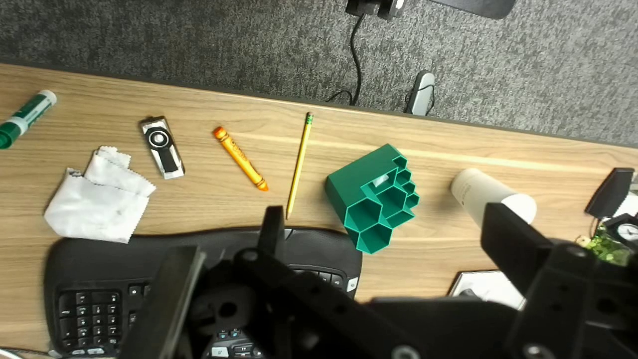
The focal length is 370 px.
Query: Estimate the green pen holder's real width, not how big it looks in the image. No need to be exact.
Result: 11 cm
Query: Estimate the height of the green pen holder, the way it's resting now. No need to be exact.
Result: 10 cm
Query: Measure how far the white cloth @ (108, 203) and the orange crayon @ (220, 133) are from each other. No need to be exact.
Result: 17 cm
